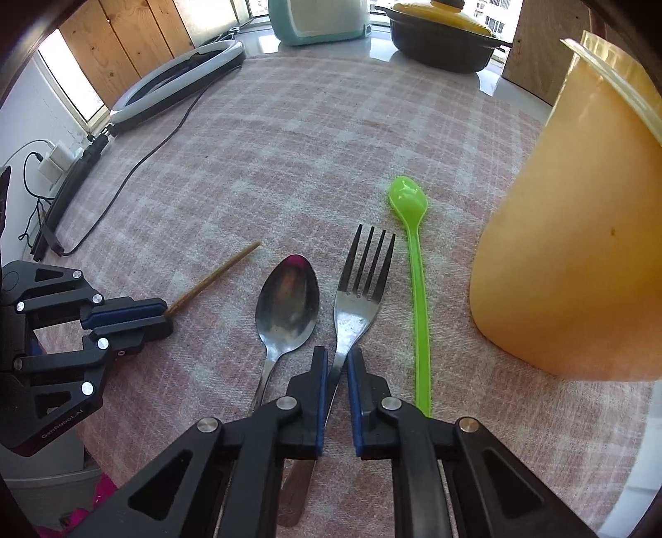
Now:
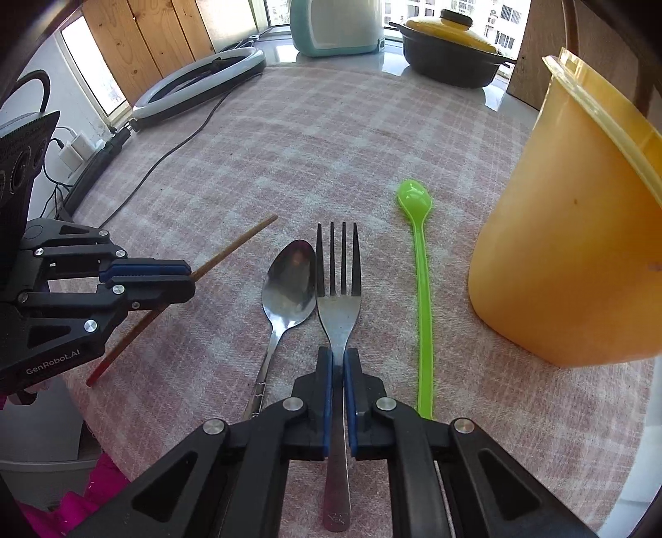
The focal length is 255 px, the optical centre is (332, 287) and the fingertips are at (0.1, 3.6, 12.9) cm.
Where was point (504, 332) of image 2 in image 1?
[508, 346]
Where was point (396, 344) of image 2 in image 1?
[390, 367]
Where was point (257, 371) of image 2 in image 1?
[246, 399]
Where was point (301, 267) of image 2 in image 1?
[295, 289]
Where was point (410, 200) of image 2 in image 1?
[403, 201]
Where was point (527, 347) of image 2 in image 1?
[531, 360]
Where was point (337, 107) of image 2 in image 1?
[320, 97]
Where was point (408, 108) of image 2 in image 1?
[398, 95]
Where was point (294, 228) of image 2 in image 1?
[274, 239]
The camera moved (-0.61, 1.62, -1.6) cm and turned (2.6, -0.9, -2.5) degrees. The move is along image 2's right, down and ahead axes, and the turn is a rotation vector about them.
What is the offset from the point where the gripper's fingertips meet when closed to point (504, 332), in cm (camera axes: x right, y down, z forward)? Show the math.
Same point in image 1: (508, 346)
Lens distortion: too large to triangulate
Depth ≈ 12.5 cm
Right of the camera ≈ 10.3 cm
Down from the camera ≈ 2.6 cm
Offset = (right, down, depth) − fingertips = (10.3, 2.6, 12.5) − (0.1, 3.6, 12.9) = (10.2, -1.0, -0.4) cm
Would closing now pinch that exact spot? no
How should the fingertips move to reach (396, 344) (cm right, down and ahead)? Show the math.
Same point in image 1: (390, 367)
Lens distortion: small
Without the rotation = (390, 367) rotated by (-2.6, 0.9, 2.5) degrees = (391, 383)
Parallax in y = 383 − 344 = 39 px
Pixels from centre = 383 − 287 = 96 px
Depth = (focal length × move down − pixels from centre × move ahead) ÷ parallax = (255 × 1.62 − 96 × (-1.6)) ÷ 39 = (413.1 − (-153.6)) ÷ 39 = 566.7 ÷ 39 = 14.5 cm
Right of the camera ≈ 3.8 cm
Down from the camera ≈ 3.4 cm
Offset = (right, down, depth) − fingertips = (3.8, 3.4, 14.5) − (0.1, 3.6, 12.9) = (3.7, -0.2, 1.6) cm
Would closing now pinch that exact spot? no
